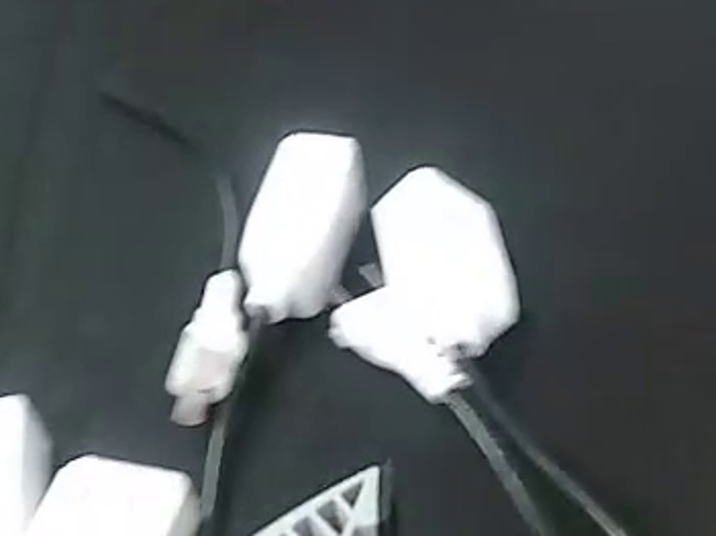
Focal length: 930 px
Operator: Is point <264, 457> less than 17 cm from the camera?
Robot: no
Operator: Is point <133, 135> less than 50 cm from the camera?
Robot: yes
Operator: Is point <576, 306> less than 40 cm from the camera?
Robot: yes
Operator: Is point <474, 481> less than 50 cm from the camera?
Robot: yes
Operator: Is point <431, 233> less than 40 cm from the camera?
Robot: yes
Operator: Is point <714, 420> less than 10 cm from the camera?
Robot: no
